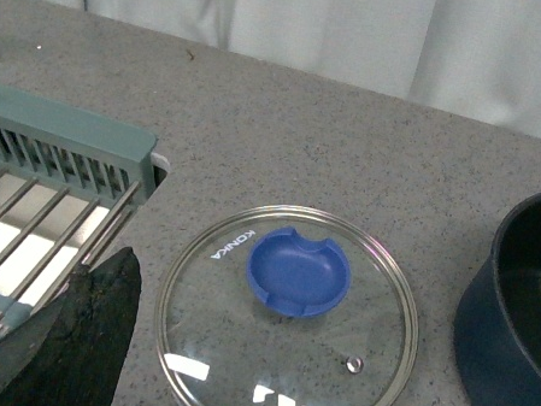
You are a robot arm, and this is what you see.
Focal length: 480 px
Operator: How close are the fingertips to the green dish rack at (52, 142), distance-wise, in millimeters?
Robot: 401 millimeters
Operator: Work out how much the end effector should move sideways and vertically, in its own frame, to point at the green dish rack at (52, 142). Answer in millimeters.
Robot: 225 millimeters to the left and 119 millimeters down
